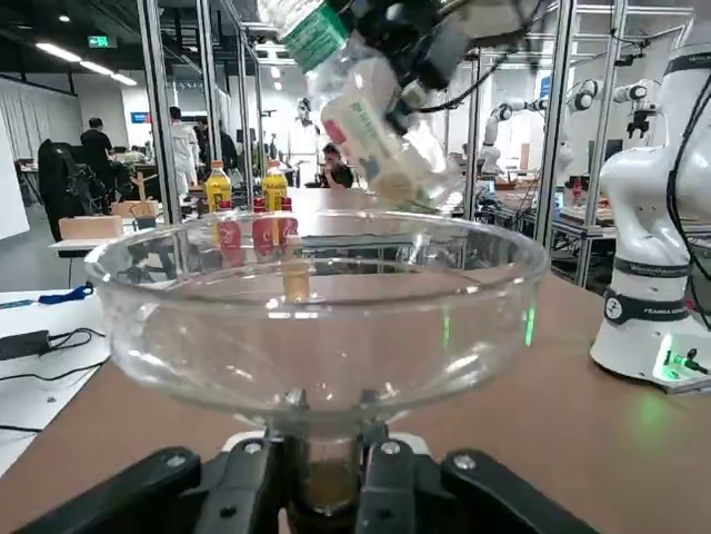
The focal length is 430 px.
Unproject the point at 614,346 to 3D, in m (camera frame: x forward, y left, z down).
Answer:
(0.774, -0.466, 0.133)

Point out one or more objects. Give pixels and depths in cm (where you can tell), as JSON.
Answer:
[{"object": "clear funnel", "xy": [317, 313]}, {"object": "drink", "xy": [367, 111], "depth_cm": 34.4}]

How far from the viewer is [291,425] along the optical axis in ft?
0.304

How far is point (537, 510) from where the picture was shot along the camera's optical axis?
8.5 centimetres

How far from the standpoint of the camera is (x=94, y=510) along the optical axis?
8.6cm

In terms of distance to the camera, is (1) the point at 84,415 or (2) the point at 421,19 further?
(1) the point at 84,415

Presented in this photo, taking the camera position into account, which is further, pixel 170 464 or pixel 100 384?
pixel 100 384

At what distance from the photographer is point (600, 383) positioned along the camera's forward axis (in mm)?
741

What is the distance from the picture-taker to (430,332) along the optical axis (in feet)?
0.284

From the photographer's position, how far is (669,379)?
2.359 ft

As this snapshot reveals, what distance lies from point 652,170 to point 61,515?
817 mm

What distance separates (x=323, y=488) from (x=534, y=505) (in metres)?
0.058

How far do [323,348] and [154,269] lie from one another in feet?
0.285

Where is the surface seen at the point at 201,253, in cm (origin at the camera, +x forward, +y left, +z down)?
(16.5, 6.0, -0.8)

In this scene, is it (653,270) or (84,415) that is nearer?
(84,415)

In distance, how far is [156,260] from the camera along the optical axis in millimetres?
144

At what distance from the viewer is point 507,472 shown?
99mm
